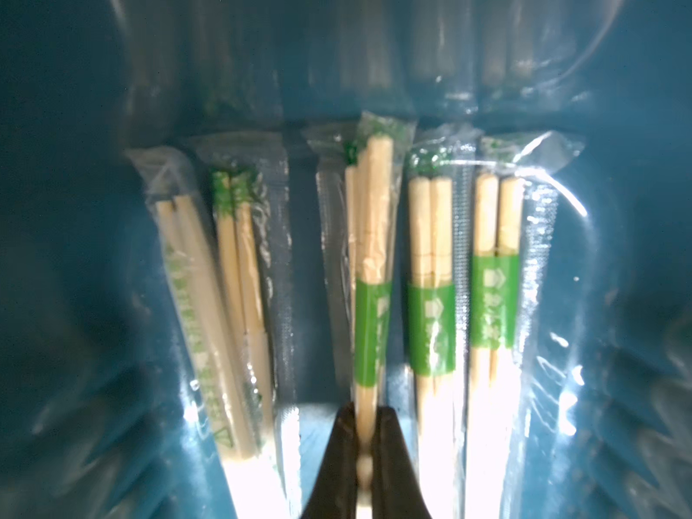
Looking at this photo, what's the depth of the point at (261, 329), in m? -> 0.085 m
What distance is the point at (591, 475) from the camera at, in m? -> 0.088 m
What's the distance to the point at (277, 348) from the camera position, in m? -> 0.088 m
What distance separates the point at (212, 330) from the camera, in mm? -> 83 mm
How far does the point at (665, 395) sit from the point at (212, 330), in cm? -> 11.9 cm
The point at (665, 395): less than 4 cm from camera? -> No
